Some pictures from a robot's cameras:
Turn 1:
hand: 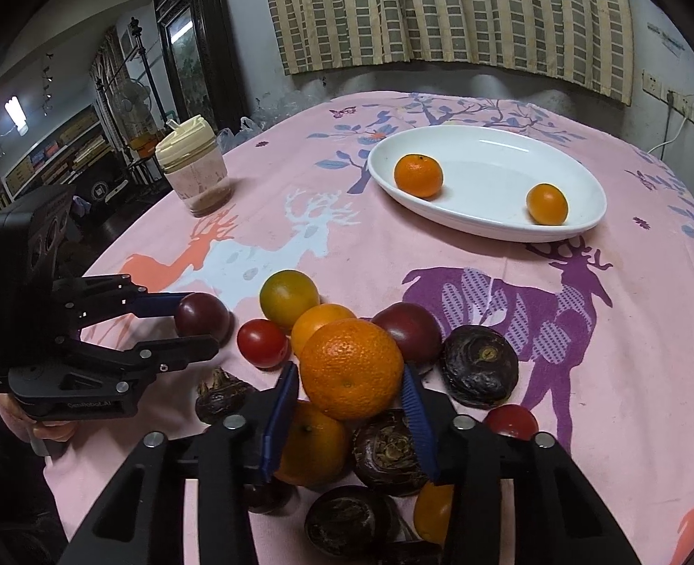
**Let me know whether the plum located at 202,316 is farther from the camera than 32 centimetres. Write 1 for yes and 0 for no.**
0

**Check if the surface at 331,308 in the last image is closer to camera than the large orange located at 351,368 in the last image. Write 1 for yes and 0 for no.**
0

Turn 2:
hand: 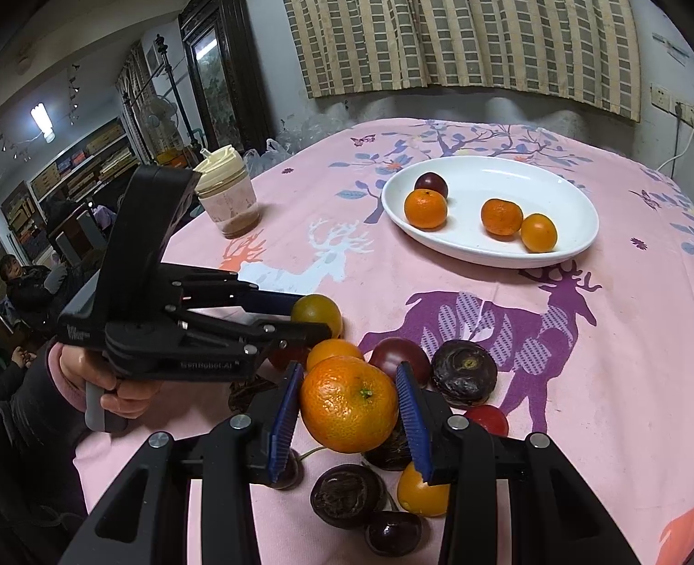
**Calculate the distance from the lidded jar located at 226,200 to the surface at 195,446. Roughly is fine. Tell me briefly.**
I get 35 centimetres.

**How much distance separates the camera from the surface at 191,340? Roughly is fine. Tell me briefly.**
Its depth is about 13 centimetres.

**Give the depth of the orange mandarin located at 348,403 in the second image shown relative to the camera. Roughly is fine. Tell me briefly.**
Approximately 10 centimetres.

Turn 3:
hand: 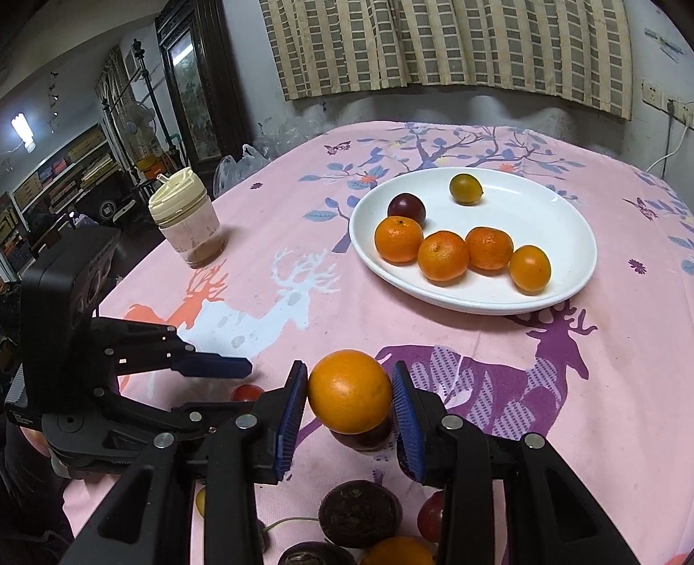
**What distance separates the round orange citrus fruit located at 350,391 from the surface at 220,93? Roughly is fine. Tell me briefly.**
The distance is about 169 centimetres.

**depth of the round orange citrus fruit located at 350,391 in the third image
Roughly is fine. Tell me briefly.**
I'd estimate 10 centimetres.

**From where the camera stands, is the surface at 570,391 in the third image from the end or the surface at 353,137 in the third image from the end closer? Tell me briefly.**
That would be the surface at 570,391 in the third image from the end.

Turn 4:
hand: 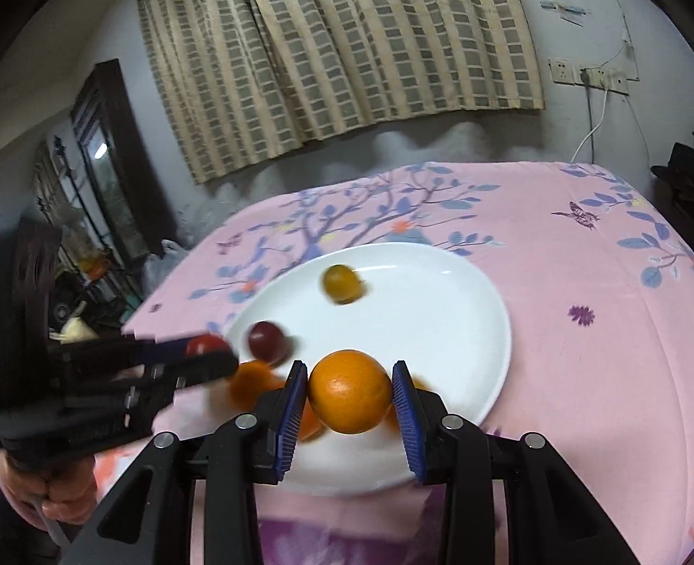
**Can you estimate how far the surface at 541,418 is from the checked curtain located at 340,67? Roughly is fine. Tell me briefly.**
It's about 94 centimetres.

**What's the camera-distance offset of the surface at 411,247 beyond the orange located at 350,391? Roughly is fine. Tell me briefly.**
About 19 centimetres.

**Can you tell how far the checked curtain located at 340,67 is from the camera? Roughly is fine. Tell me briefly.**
Roughly 69 centimetres from the viewpoint.

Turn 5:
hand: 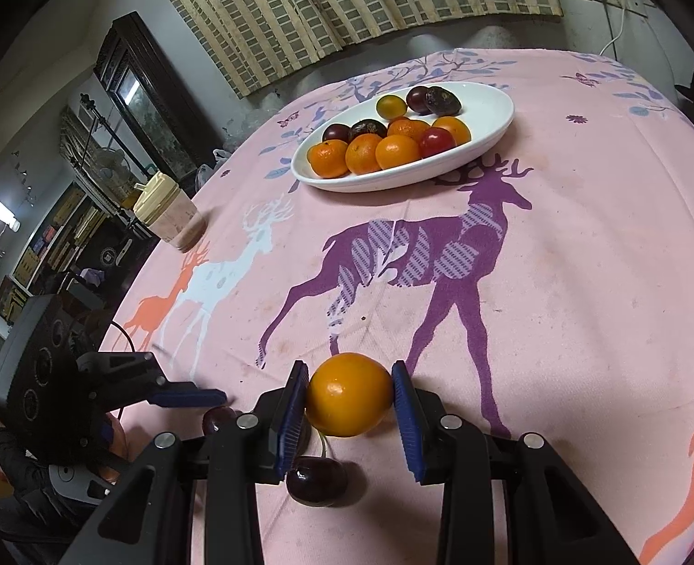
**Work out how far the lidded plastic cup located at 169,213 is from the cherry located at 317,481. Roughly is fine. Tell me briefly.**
About 40 centimetres.

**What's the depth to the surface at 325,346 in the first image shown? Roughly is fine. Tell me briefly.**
Approximately 11 centimetres.

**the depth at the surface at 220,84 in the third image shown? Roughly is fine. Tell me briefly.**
Its depth is about 116 centimetres.

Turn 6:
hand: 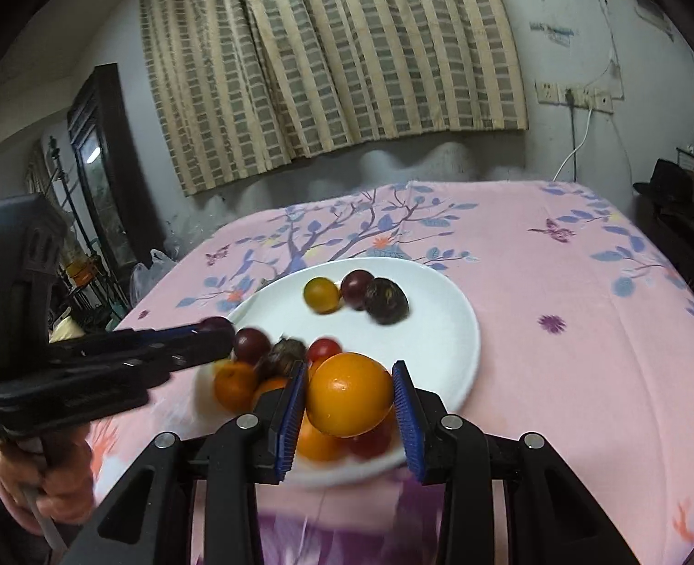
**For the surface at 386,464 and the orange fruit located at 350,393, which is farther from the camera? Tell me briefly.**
The surface at 386,464 is farther.

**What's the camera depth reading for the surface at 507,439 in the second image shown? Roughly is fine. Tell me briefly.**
7 centimetres, roughly.

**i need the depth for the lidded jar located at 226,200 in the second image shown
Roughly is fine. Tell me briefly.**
35 centimetres or so.

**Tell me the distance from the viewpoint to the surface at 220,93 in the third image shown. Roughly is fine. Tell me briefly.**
The camera is 119 centimetres from the surface at 220,93 in the third image shown.

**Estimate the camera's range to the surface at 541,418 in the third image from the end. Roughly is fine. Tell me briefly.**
Roughly 14 centimetres.

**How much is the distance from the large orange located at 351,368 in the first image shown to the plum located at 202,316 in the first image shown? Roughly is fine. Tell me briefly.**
approx 12 centimetres

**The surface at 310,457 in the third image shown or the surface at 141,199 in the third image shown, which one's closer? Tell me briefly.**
Pretty sure it's the surface at 310,457 in the third image shown.

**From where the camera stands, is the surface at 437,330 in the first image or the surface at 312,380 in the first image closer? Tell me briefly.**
The surface at 312,380 in the first image is closer.

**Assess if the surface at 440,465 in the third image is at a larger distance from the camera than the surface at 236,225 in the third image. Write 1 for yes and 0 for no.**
0

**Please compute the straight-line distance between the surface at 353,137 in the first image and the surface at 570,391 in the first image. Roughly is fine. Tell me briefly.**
Roughly 44 centimetres.

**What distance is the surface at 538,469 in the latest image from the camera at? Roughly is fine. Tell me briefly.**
Estimated at 5 centimetres.

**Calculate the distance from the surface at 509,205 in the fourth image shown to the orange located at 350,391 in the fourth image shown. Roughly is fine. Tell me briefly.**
Approximately 38 centimetres.

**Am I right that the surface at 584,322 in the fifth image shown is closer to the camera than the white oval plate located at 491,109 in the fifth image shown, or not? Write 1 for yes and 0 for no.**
1

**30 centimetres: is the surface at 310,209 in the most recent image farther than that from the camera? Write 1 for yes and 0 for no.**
1

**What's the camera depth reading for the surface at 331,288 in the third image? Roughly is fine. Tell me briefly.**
That's 26 centimetres.

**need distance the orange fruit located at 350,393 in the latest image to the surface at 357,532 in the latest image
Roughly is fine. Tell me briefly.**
~11 centimetres

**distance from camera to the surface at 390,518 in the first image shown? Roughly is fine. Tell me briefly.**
The surface at 390,518 in the first image shown sits about 9 centimetres away.

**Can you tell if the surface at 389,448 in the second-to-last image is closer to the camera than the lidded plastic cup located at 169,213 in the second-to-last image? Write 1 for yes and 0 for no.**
1

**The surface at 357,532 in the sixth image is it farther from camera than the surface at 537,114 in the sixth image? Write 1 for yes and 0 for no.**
0

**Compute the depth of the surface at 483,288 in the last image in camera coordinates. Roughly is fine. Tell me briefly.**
The depth is 28 centimetres.

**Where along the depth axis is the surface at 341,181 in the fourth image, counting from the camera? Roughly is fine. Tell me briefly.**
About 105 centimetres from the camera.

